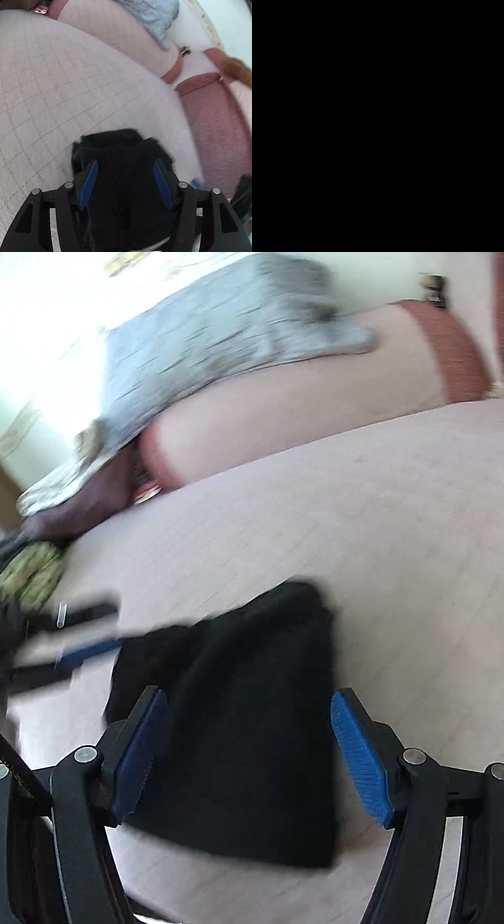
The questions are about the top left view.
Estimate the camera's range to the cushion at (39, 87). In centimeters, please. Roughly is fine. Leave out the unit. 17
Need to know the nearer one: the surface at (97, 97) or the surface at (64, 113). surface at (64, 113)
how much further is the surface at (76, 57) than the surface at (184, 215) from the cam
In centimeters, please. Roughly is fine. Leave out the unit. 22
